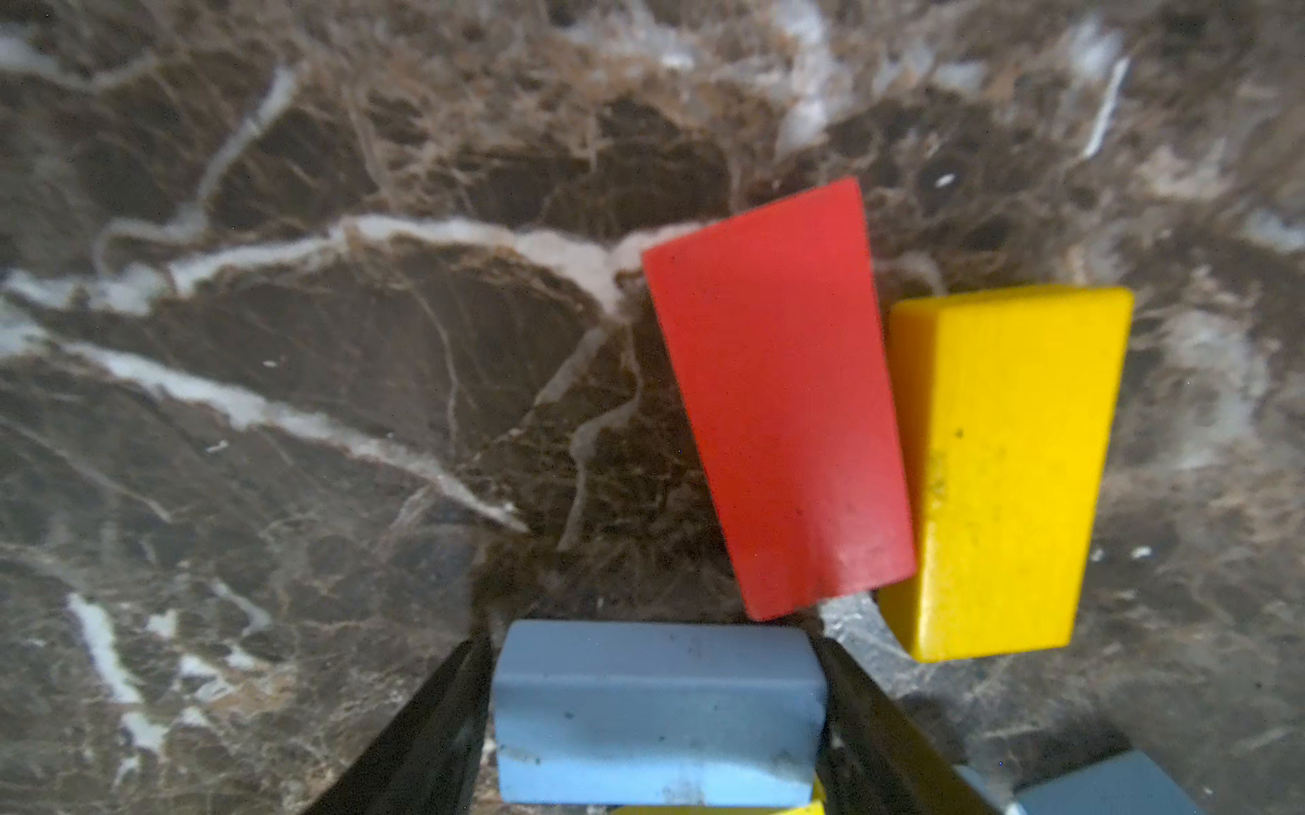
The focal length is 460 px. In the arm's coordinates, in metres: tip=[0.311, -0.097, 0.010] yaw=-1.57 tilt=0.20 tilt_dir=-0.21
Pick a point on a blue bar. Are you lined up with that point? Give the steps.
Blue bar: pixel (658, 713)
Where the gripper would land: (649, 664)
Gap right in the picture ≈ 0.001 m
Gap up in the picture ≈ 0.002 m
Picture right, in the arm's axes = (cos(yaw), sin(yaw)) = (cos(-1.57), sin(-1.57)) = (0.001, -1.000)
Picture up, in the arm's axes = (-sin(yaw), cos(yaw)) = (1.000, 0.001)
Move = gap right × picture right + gap up × picture up = 0.001 × (0.001, -1.000) + 0.002 × (1.000, 0.001) = (0.002, -0.001) m
Target = tip + move = (0.311, -0.097) + (0.002, -0.001) = (0.313, -0.098) m
Length of the move = √(0.002² + (-0.001)²) = 0.002 m
Lined up (within 0.02 m)? 0.002 < 0.02, so yes
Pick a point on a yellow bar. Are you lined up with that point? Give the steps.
Yellow bar: pixel (1002, 474)
Where the gripper would land: (649, 664)
Gap right in the picture ≈ 0.055 m
Gap up in the picture ≈ 0.045 m
Picture right, in the arm's axes = (cos(yaw), sin(yaw)) = (cos(-1.57), sin(-1.57)) = (0.001, -1.000)
Picture up, in the arm's axes = (-sin(yaw), cos(yaw)) = (1.000, 0.001)
Move = gap right × picture right + gap up × picture up = 0.055 × (0.001, -1.000) + 0.045 × (1.000, 0.001) = (0.045, -0.055) m
Target = tip + move = (0.311, -0.097) + (0.045, -0.055) = (0.356, -0.152) m
Length of the move = √(0.045² + (-0.055)²) = 0.071 m
Lined up (within 0.02 m)? 0.071 ≥ 0.02, so no
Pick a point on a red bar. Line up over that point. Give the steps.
Red bar: pixel (777, 396)
Where the gripper would land: (649, 664)
Gap right in the picture ≈ 0.018 m
Gap up in the picture ≈ 0.057 m
Picture right, in the arm's axes = (cos(yaw), sin(yaw)) = (cos(-1.57), sin(-1.57)) = (0.001, -1.000)
Picture up, in the arm's axes = (-sin(yaw), cos(yaw)) = (1.000, 0.001)
Move = gap right × picture right + gap up × picture up = 0.018 × (0.001, -1.000) + 0.057 × (1.000, 0.001) = (0.057, -0.018) m
Target = tip + move = (0.311, -0.097) + (0.057, -0.018) = (0.368, -0.115) m
Length of the move = √(0.057² + (-0.018)²) = 0.060 m
Lined up already (within 0.02 m)? 0.060 ≥ 0.02, so no
